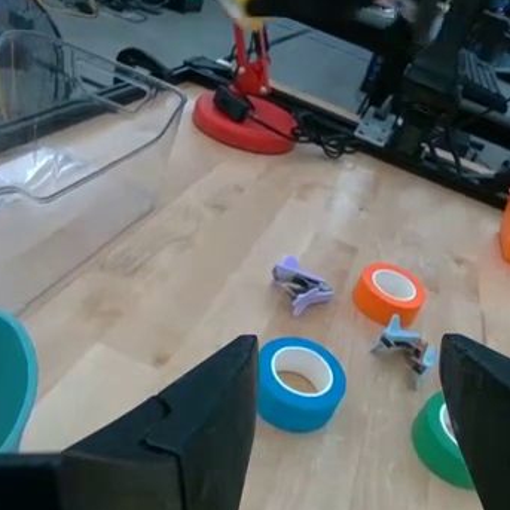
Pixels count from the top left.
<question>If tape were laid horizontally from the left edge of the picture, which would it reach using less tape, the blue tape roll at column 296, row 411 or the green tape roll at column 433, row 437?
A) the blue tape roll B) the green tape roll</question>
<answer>A)</answer>
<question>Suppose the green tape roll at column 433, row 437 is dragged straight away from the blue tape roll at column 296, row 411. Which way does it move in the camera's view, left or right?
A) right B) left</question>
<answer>A)</answer>
